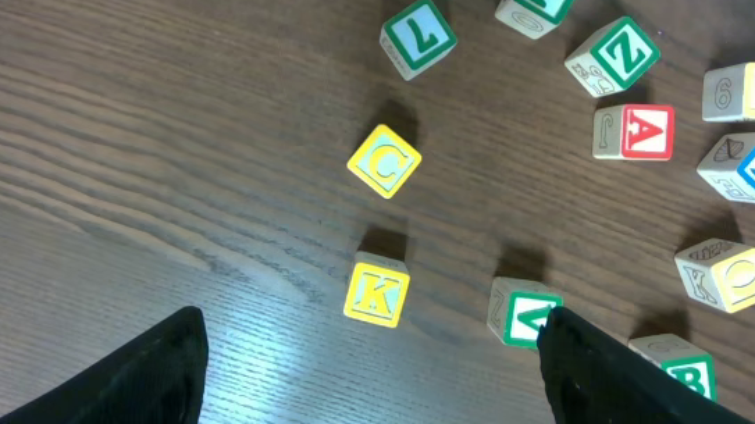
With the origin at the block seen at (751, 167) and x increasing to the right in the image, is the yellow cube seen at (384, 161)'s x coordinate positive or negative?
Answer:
Negative
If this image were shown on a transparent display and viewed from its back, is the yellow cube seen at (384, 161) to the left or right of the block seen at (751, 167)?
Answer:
Right
